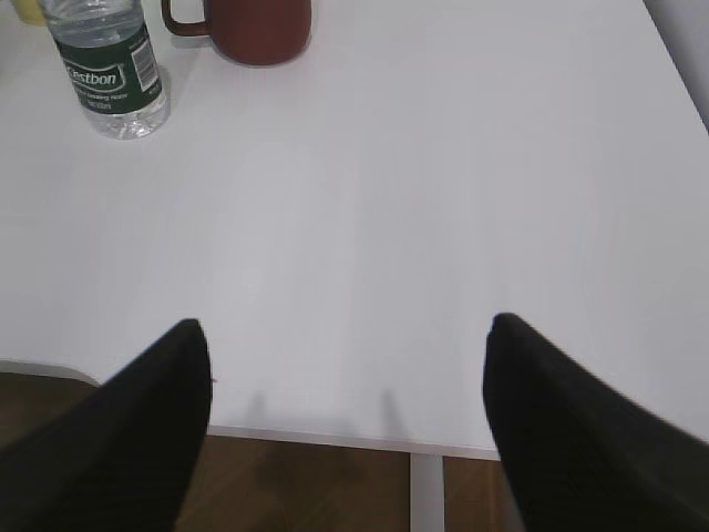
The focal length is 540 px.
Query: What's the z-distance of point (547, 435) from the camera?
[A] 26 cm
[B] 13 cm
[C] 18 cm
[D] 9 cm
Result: [D] 9 cm
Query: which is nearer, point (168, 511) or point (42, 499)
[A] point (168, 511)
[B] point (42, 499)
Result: [B] point (42, 499)
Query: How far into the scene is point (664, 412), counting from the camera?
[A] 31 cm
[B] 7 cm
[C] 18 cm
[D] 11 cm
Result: [A] 31 cm
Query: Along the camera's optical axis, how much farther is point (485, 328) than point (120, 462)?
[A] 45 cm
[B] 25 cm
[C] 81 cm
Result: [B] 25 cm
